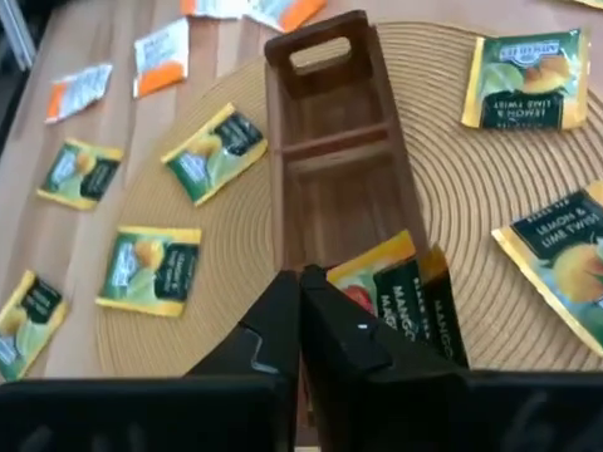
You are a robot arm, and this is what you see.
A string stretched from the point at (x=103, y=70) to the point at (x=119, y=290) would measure 27.2 centimetres.
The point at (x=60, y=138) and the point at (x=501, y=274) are 42.2 centimetres apart.
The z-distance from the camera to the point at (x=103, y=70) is 43.2 centimetres.
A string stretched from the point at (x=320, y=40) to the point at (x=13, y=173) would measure 35.9 centimetres.
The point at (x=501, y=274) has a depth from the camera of 23.2 centimetres.
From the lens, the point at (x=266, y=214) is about 29.3 centimetres away.
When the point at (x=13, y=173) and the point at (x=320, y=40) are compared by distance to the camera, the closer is the point at (x=320, y=40).
